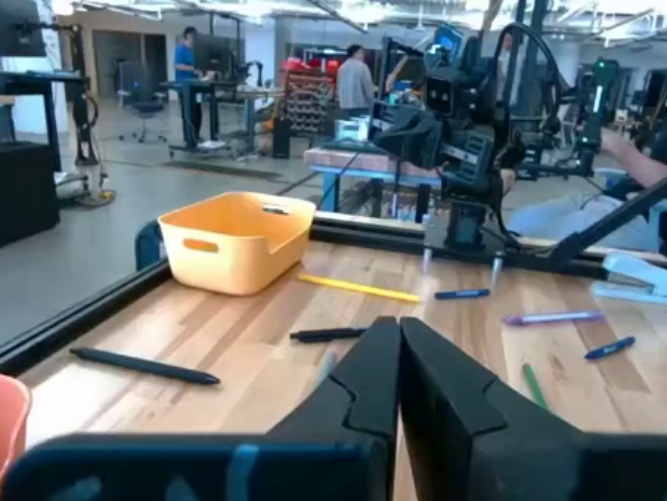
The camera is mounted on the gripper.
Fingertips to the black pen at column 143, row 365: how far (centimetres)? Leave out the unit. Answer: 37
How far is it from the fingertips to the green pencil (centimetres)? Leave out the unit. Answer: 40
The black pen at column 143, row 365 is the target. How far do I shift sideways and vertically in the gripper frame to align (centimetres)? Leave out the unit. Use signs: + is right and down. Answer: -20, 18
